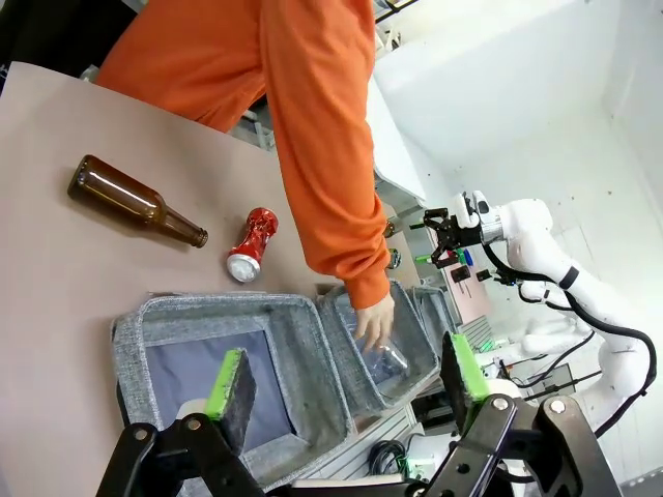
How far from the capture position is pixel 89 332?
0.33m

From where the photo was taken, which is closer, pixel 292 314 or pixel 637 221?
pixel 292 314

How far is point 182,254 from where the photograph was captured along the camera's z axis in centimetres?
48.2

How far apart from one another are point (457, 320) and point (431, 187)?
3.432 feet

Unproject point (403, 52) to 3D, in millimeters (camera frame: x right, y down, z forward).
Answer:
(488, -1365, 2268)

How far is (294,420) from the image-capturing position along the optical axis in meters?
0.52

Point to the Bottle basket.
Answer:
(208, 312)

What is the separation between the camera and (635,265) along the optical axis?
100.40 inches

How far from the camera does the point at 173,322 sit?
0.42m

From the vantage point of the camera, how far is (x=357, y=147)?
0.47 metres

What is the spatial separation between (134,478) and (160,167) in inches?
19.94

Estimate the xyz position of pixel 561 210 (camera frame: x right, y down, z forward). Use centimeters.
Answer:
(214.2, -40.1, 303.2)

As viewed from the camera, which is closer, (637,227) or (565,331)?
(565,331)

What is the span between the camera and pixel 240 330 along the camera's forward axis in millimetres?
509

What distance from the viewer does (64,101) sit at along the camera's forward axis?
382 mm

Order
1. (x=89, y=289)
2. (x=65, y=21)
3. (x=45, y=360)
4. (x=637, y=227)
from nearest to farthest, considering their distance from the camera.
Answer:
(x=45, y=360)
(x=89, y=289)
(x=65, y=21)
(x=637, y=227)

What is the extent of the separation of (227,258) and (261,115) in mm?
2374

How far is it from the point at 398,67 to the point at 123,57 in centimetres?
218.8
